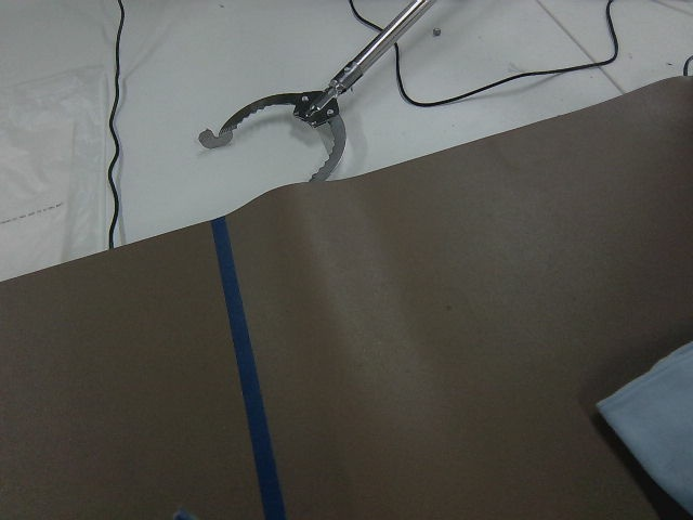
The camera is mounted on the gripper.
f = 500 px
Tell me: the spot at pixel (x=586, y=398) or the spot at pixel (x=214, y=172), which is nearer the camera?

the spot at pixel (x=586, y=398)

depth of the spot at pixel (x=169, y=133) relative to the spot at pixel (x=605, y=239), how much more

roughly 0.249 m

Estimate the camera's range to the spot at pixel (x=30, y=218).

roughly 0.508 m

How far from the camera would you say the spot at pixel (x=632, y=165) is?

roughly 0.332 m

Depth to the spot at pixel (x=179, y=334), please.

roughly 0.301 m

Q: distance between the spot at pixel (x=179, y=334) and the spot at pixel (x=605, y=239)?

roughly 0.263 m

